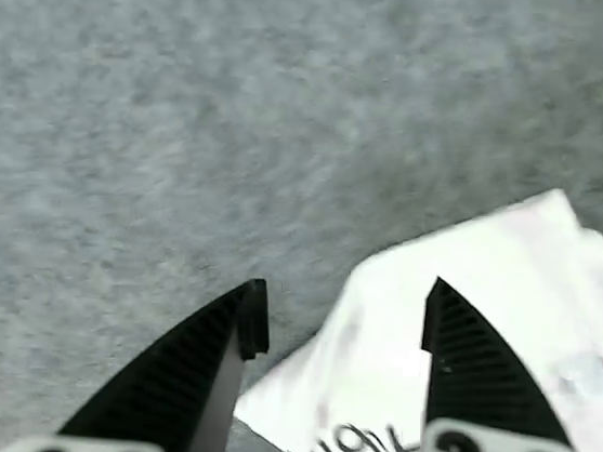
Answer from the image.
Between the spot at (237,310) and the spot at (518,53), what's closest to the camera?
spot at (237,310)
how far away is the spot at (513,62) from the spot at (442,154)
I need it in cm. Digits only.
3.2
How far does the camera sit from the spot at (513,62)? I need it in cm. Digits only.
14.1
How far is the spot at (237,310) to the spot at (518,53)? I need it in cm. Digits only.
10.5
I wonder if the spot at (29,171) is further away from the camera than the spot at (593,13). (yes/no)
Yes
